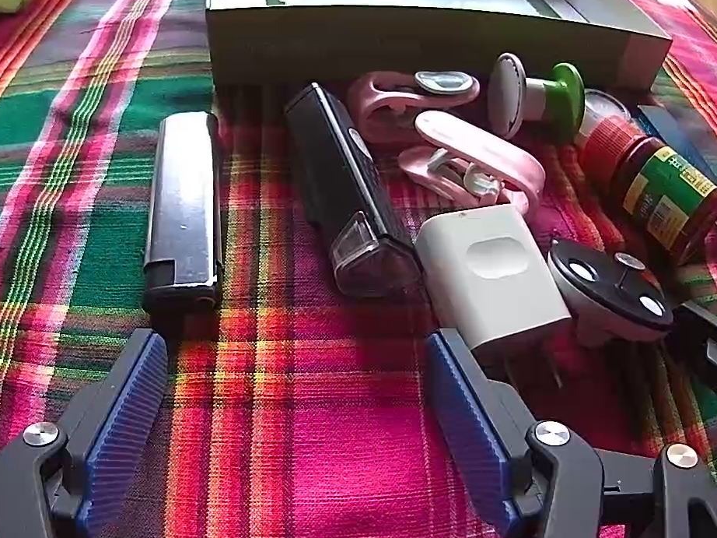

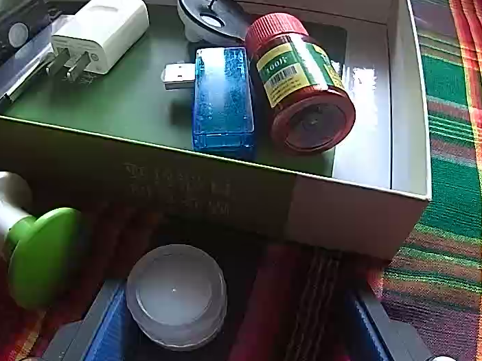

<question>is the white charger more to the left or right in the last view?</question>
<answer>Left</answer>
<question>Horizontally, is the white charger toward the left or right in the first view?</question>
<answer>Right</answer>
